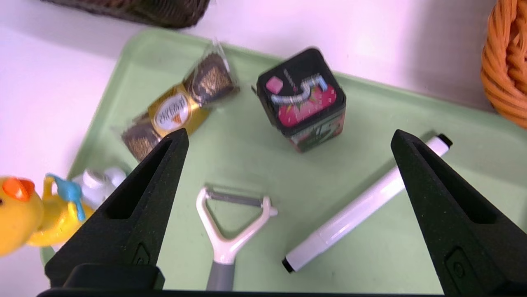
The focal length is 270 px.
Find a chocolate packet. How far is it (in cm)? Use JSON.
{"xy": [178, 110], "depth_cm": 22.3}
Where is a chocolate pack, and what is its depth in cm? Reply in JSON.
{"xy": [299, 91], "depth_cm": 15.3}
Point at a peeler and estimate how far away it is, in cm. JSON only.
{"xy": [225, 246], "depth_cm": 21.8}
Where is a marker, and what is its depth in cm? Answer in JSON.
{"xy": [388, 186], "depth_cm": 19.3}
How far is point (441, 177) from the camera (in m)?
0.097
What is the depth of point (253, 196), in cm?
23.2
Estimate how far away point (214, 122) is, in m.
0.254
